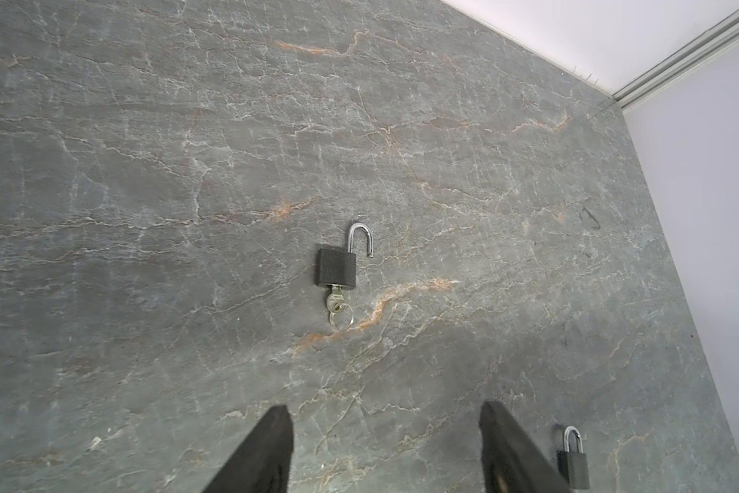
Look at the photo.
### If some code reports x(the smaller black padlock seen at (x=571, y=461)) < x(the small square black padlock seen at (x=335, y=261)) for this photo, which way across the image, left or right, does its x-axis run?
left

### If the small square black padlock seen at (x=335, y=261) and the smaller black padlock seen at (x=571, y=461) are sorted by x with reverse=False, which ends up last, the smaller black padlock seen at (x=571, y=461) or the small square black padlock seen at (x=335, y=261)?
the smaller black padlock

